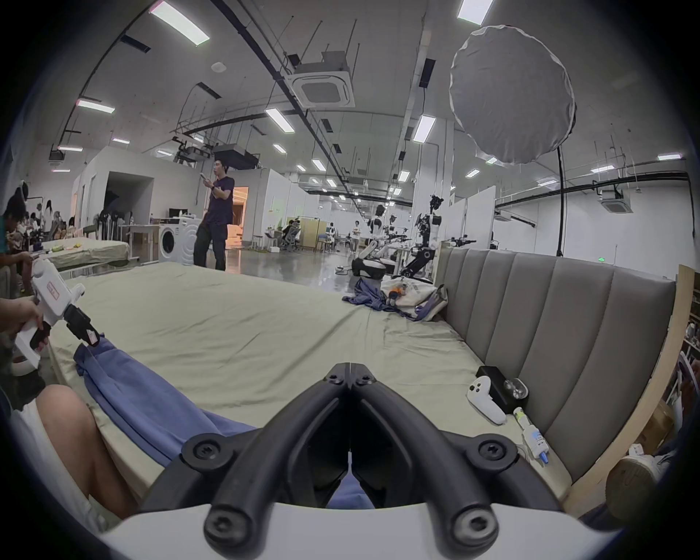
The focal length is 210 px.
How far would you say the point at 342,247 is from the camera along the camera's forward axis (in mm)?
7307

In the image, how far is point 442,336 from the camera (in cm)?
70.3

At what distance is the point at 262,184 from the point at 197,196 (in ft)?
8.983

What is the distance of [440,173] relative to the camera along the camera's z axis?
546.3cm

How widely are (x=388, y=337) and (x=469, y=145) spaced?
7.874m

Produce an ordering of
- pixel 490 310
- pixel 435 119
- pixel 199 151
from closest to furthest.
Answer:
pixel 490 310 → pixel 435 119 → pixel 199 151

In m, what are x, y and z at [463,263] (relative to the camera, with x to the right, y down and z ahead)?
(0.475, -0.069, 0.782)

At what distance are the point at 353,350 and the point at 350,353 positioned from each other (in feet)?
0.059

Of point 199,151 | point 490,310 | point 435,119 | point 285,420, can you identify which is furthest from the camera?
point 199,151

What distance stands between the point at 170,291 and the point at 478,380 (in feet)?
3.790

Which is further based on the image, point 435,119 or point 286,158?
point 286,158

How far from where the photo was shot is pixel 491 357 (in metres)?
0.495

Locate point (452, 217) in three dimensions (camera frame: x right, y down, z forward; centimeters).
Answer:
(200.0, -121.2, 359.5)

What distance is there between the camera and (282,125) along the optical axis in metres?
3.999

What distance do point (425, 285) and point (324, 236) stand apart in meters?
6.534

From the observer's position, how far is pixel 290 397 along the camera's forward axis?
0.342 m

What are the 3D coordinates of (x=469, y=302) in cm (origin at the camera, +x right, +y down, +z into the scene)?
(44.5, 8.2, 68.7)

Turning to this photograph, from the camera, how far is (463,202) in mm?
3113

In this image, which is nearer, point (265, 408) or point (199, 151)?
point (265, 408)

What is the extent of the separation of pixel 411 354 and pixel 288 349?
0.345 metres

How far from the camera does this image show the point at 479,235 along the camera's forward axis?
249.8cm

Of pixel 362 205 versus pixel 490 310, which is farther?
pixel 362 205

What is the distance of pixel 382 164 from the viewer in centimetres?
723.1
